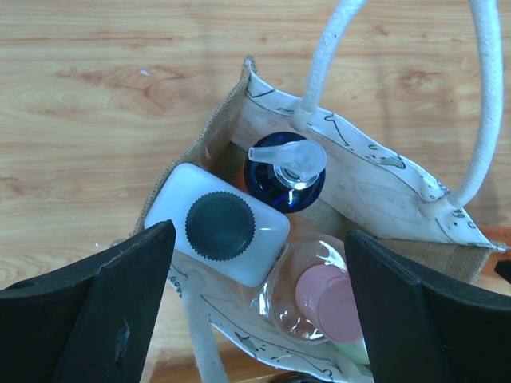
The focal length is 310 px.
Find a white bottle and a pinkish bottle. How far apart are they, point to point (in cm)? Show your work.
White bottle: at (231, 231), depth: about 15.4 cm
Pinkish bottle: at (306, 297), depth: about 15.0 cm
Difference across the image: about 4.8 cm
Depth difference = 15.4 - 15.0 = 0.4 cm
Total distance = sqrt(difference across the image^2 + depth difference^2) = sqrt(4.8^2 + 0.4^2) = 4.8 cm
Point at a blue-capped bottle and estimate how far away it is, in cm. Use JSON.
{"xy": [284, 171], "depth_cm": 17.4}
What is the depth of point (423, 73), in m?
0.382
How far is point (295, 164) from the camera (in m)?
0.163
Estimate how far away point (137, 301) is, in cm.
10.8
